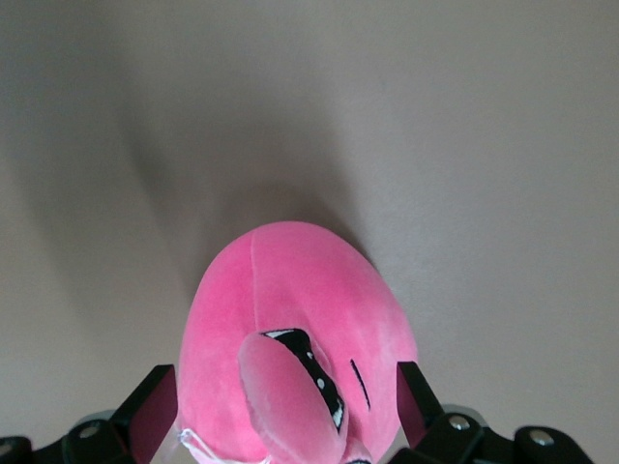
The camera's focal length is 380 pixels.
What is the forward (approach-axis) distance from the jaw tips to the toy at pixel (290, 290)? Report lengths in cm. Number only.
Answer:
4
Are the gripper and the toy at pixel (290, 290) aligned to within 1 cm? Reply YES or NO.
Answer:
NO
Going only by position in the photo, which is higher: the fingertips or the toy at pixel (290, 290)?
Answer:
the toy at pixel (290, 290)
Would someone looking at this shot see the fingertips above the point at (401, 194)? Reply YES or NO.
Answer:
NO
